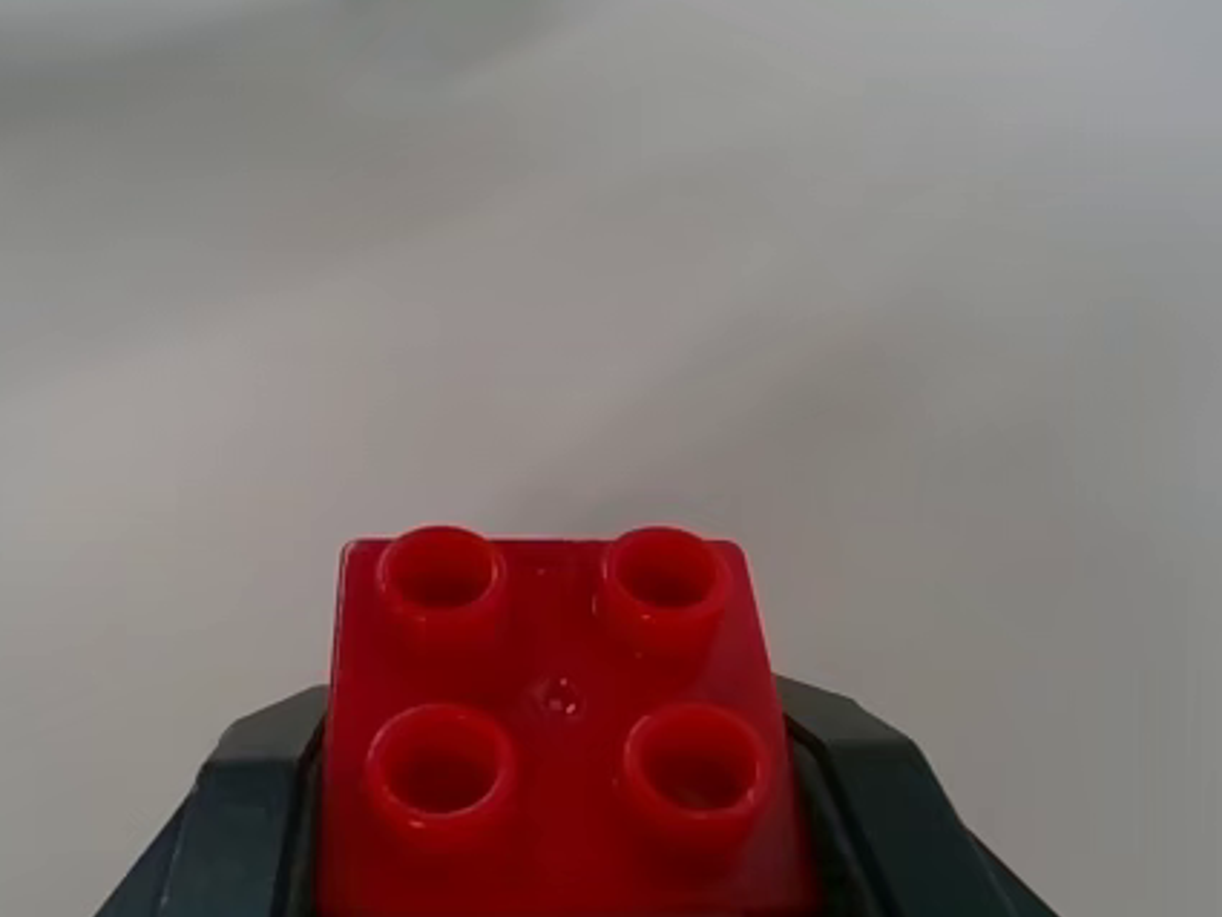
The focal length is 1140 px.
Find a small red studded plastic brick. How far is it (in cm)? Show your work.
Location: (564, 812)
Opposite edges: (320, 814), (797, 814)
Size in the image = 797 − 320 = 477 px
True size ≈ 3.0 cm
Distance from the camera = focal length × true size / size in the image = 1140 × 3.0 / 477 = 7.2 cm
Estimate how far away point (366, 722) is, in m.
0.076
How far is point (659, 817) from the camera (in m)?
0.068
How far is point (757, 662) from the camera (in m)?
0.079
